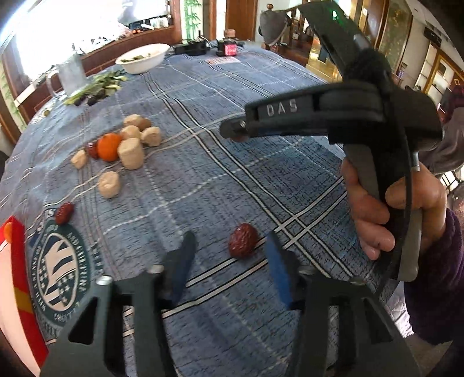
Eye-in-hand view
Which of the tablecloth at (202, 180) and the wrinkled red date is at the greater distance from the camera?
The tablecloth.
To pick up the wrinkled red date, how wide is it across?
2.0 centimetres.
